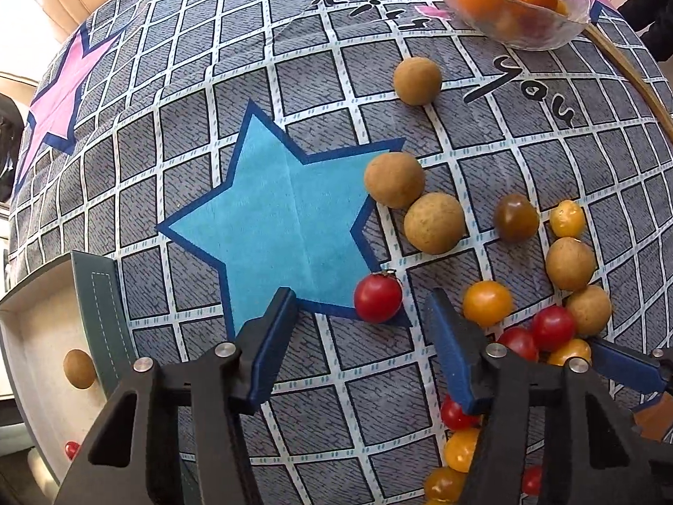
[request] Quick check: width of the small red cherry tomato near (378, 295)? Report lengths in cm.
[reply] 2.0 cm
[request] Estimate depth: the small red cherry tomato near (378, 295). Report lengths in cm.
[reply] 11.3 cm
